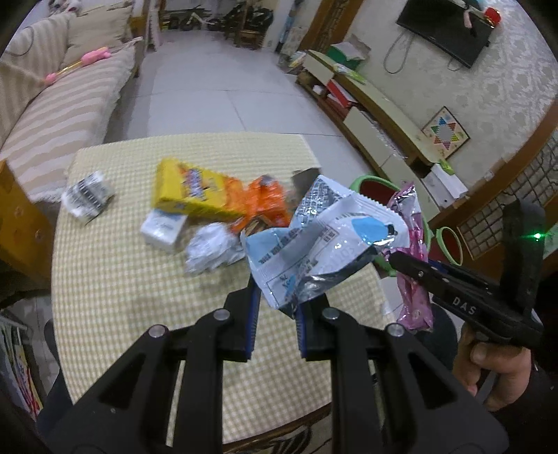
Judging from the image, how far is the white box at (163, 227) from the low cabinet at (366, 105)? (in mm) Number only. 1465
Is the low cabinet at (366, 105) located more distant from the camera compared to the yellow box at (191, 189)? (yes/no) Yes.
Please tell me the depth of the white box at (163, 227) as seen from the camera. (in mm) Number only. 243
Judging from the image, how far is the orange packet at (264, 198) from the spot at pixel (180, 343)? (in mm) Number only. 251
